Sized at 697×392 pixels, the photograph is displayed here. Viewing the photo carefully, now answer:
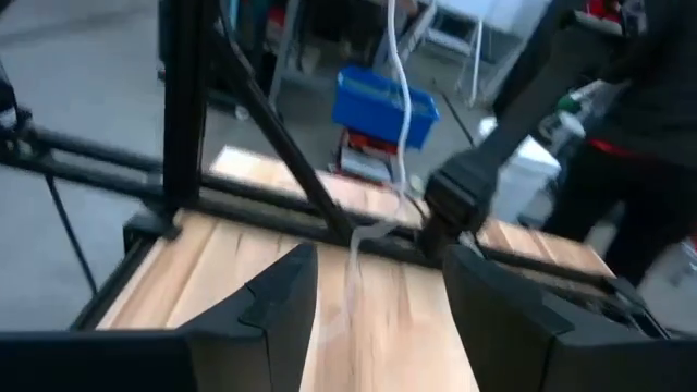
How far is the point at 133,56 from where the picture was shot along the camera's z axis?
97.37 inches

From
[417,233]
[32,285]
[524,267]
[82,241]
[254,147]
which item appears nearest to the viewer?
[417,233]

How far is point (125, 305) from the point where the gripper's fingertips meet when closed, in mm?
330

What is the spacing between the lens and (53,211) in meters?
1.276

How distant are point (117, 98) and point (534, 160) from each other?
2.198m

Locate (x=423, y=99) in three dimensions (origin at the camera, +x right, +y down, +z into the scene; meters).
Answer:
(0.418, -0.563, 2.019)

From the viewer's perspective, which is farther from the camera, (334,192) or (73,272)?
(73,272)

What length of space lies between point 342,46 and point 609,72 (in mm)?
2850

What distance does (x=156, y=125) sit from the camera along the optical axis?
1.873m

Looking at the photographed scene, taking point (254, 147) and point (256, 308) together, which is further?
point (254, 147)

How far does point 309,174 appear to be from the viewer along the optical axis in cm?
43.2

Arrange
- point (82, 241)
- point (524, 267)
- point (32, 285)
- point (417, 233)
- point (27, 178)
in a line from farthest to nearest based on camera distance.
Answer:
1. point (27, 178)
2. point (82, 241)
3. point (32, 285)
4. point (524, 267)
5. point (417, 233)

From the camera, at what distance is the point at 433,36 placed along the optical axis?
4.285 meters

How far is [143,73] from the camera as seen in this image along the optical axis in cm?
231.2

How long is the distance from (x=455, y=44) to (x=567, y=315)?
4.790m

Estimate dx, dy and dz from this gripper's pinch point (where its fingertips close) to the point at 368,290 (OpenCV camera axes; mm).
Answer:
(13, 98, 336)

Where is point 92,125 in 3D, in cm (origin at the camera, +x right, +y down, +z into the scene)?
(-126.8, -35.4, 171.4)

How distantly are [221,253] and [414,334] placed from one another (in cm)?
24.8

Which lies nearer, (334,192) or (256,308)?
(256,308)

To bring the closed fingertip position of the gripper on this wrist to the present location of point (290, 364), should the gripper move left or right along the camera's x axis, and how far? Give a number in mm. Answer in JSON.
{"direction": "left", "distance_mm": 23}

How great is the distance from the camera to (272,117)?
0.392m

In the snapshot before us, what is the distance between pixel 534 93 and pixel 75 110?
6.942 feet

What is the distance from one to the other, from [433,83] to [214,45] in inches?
169.60

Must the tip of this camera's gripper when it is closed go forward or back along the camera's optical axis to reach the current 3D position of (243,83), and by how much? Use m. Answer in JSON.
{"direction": "forward", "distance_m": 0.259}

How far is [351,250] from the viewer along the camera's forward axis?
49.1 cm

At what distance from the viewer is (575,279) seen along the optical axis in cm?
58.1

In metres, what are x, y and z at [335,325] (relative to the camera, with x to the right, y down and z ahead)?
(-0.016, 0.141, 0.389)
